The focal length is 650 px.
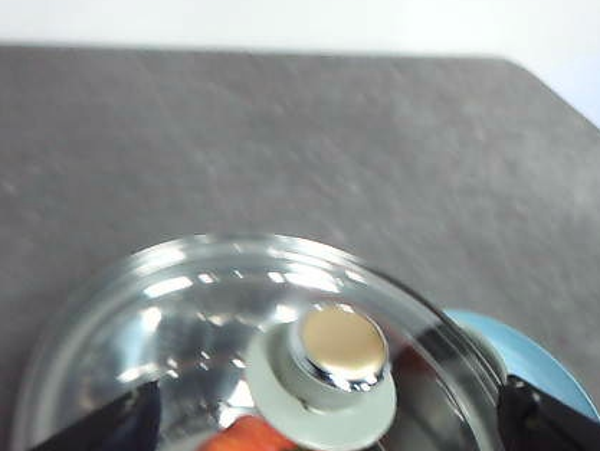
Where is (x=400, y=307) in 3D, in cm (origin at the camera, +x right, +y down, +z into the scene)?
(6.1, 4.9, 38.8)

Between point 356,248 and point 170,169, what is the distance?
7.63 inches

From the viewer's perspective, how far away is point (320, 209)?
664mm

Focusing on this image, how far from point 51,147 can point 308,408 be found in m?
0.438

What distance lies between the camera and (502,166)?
0.857 m

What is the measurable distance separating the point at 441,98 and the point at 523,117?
0.468 ft

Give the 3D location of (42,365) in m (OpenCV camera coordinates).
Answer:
(-0.111, 0.061, 0.286)

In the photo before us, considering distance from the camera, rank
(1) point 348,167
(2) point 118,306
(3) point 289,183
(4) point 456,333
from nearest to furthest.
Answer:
(2) point 118,306
(4) point 456,333
(3) point 289,183
(1) point 348,167

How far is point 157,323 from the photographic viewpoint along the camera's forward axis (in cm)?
34.8

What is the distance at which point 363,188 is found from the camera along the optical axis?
717 mm

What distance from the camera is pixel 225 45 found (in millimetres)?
849

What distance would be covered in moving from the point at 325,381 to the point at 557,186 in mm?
700

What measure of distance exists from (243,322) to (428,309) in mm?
110

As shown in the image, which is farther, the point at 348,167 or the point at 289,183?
the point at 348,167

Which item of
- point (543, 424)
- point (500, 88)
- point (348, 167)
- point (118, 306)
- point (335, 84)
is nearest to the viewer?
point (543, 424)

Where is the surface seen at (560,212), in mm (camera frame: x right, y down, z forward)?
(327, -16, 810)

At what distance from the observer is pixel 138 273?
338 mm

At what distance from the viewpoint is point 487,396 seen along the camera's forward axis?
35.4 cm

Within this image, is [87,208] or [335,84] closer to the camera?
[87,208]

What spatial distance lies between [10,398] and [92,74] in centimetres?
41.0

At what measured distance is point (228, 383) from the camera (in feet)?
1.293

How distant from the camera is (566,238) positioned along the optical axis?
76.8cm

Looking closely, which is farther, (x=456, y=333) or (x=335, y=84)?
(x=335, y=84)
